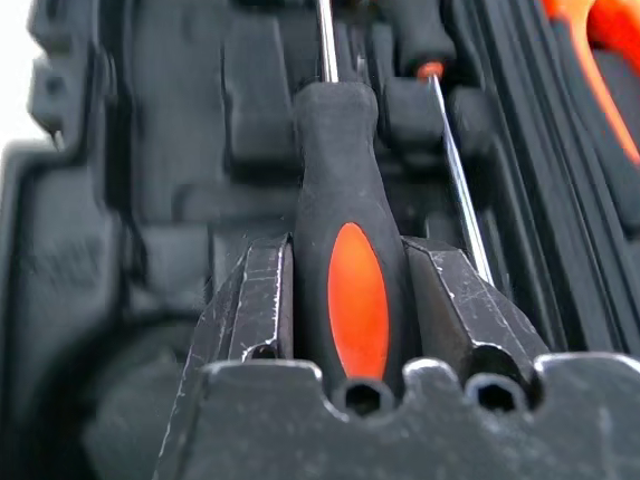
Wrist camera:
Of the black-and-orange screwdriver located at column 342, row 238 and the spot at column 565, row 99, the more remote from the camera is the spot at column 565, row 99.
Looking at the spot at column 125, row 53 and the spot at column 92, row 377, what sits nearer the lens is the spot at column 92, row 377.
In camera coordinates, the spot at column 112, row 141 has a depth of 122 millimeters.
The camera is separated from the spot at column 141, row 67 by 141 millimeters.
